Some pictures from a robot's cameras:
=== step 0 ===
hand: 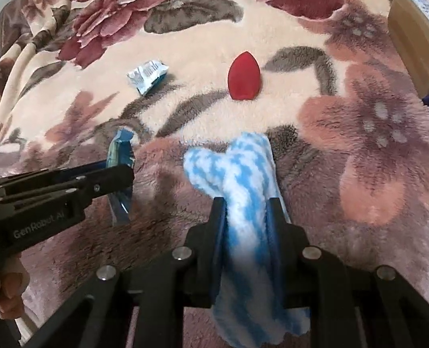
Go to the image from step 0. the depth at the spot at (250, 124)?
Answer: 256 millimeters.
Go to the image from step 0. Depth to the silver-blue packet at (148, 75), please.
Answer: 298 millimeters.
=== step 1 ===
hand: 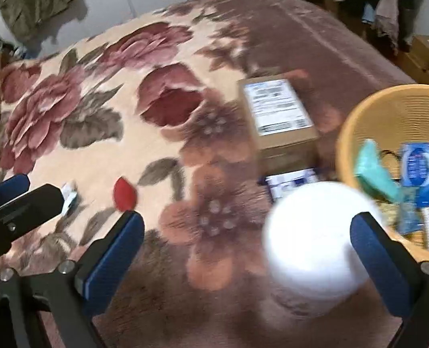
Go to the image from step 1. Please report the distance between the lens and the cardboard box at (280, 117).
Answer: 335 millimeters.
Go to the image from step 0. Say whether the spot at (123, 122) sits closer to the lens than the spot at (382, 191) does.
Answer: No.
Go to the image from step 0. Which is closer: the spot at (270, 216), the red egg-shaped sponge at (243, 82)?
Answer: The spot at (270, 216).
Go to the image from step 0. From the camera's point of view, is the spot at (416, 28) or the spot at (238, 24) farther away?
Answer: The spot at (238, 24).
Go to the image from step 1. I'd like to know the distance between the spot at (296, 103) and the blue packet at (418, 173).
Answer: 212 millimeters.
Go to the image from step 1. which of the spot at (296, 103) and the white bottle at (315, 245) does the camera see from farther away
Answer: The spot at (296, 103).
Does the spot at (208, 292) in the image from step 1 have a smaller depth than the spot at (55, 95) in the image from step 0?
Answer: Yes.
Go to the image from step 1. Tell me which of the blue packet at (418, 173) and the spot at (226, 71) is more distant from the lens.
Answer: The spot at (226, 71).
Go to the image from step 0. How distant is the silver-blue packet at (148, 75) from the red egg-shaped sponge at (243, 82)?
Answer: 129 millimeters.
